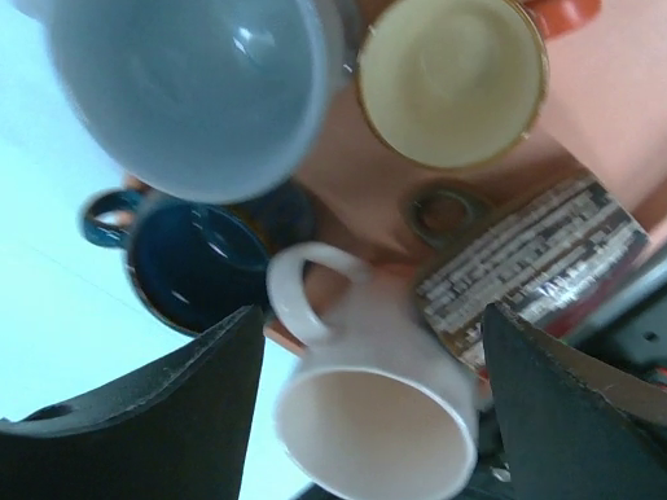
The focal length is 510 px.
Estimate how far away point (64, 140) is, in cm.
30.1
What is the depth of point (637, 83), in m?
0.208
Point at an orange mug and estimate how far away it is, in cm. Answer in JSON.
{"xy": [452, 60], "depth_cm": 17.0}
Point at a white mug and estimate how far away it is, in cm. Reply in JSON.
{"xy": [377, 406], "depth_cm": 24.9}
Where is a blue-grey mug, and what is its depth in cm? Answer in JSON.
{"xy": [196, 257], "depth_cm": 24.7}
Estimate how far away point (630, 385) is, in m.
0.086
